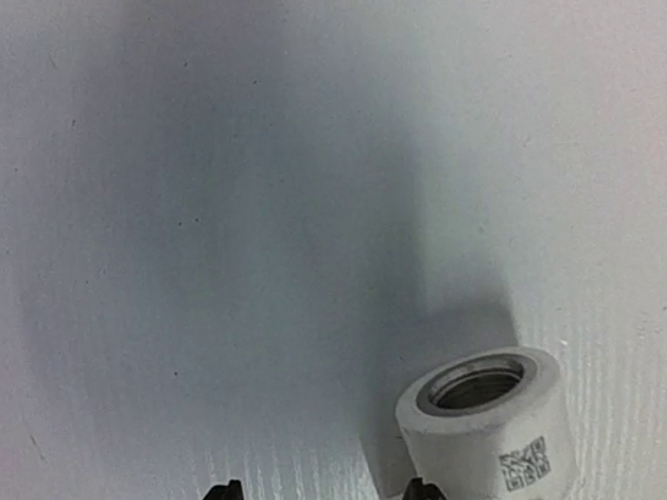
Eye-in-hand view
Q1. Tell me the distance from the viewpoint to the white pipe fitting located at (487, 444).
A1. 8.6 cm

Q2. Find the distance between the surface at (120, 107) and the camera.
A2. 11.7 cm

Q3. Let me check the distance from the surface at (120, 107) to the white pipe fitting located at (487, 444).
A3. 11.8 cm

